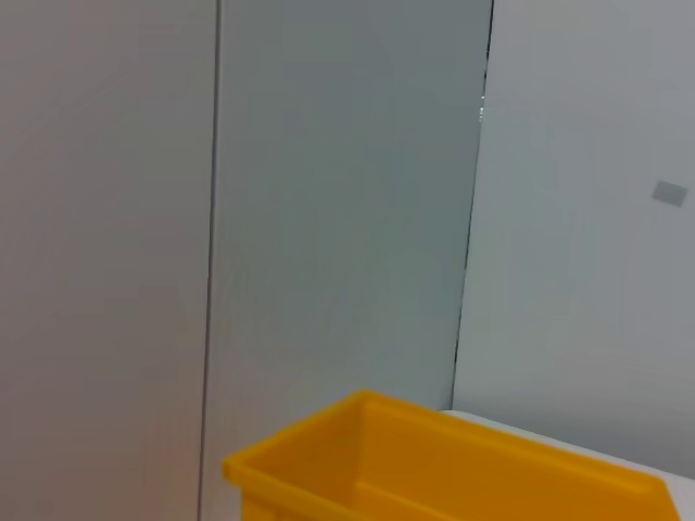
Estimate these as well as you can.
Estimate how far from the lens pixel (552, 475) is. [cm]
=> 37.3
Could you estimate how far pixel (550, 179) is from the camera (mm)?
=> 725
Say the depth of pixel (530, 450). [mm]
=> 382
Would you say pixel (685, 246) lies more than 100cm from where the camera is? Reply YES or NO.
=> NO
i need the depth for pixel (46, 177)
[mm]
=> 324
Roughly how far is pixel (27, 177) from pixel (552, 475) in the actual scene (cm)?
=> 31.5
